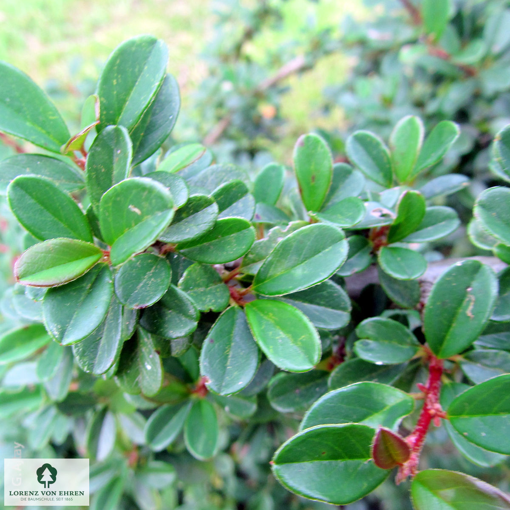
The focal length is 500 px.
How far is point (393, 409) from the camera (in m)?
0.090
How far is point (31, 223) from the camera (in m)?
0.087
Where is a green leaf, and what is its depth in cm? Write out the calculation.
Pixel: (328, 462)
Edges: (273, 464), (388, 471)
Apparent span = sqrt((388 - 273)**2 + (471 - 464)**2) = 115 px
True span ~ 1.9 cm
Distance = focal length * true span / apparent span = 500 * 1.9 / 115 = 8.3 cm
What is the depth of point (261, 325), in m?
0.090
